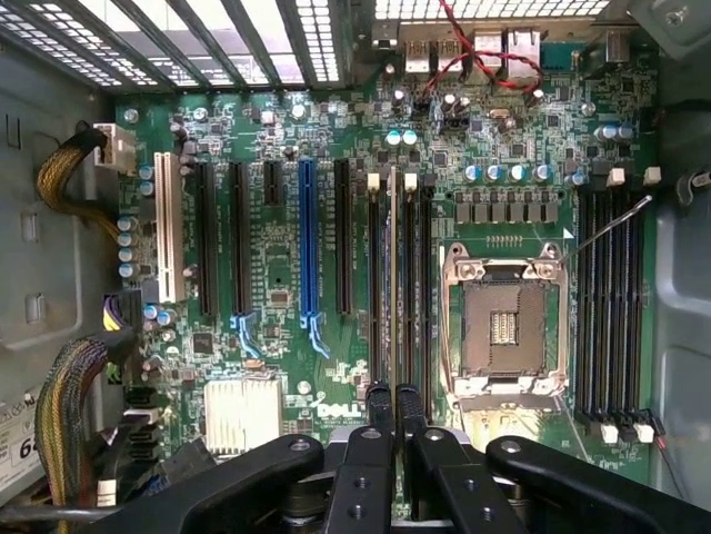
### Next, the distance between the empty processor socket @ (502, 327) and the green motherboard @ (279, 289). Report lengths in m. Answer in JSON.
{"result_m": 0.136}

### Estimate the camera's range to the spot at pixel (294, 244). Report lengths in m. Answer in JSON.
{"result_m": 0.263}

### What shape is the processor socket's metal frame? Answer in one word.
Rectangular

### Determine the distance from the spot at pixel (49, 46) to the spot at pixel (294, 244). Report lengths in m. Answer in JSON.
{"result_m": 0.149}

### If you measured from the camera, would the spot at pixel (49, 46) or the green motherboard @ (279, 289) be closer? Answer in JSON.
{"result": "spot at pixel (49, 46)"}

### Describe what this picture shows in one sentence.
A black gripper reaches into an open computer case over a green Dell motherboard, with its jaws at a thin upright stick among the memory slots.

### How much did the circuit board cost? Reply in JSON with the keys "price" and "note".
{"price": null, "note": "The photo doesn't show what the board cost, so I can't tell."}

